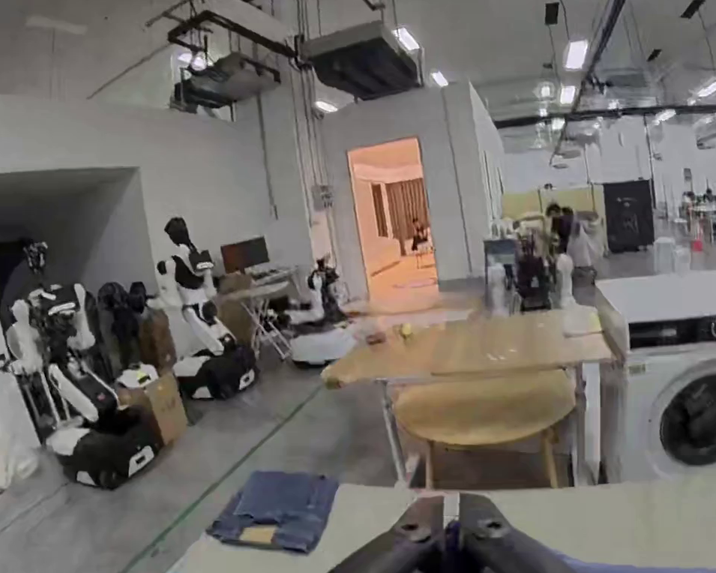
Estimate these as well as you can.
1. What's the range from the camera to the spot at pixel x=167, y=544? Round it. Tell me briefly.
The distance between the lens and the spot at pixel x=167, y=544 is 1.64 m.
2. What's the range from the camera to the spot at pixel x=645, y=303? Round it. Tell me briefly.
The distance between the lens and the spot at pixel x=645, y=303 is 1.13 m.
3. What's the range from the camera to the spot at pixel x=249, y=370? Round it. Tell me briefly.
The distance between the lens and the spot at pixel x=249, y=370 is 3.64 m.
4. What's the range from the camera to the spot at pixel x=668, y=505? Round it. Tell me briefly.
The distance between the lens and the spot at pixel x=668, y=505 is 0.63 m.
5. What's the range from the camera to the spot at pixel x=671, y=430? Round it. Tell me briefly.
The distance between the lens and the spot at pixel x=671, y=430 is 1.04 m.
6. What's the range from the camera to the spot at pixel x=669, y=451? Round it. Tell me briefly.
The distance between the lens and the spot at pixel x=669, y=451 is 1.03 m.
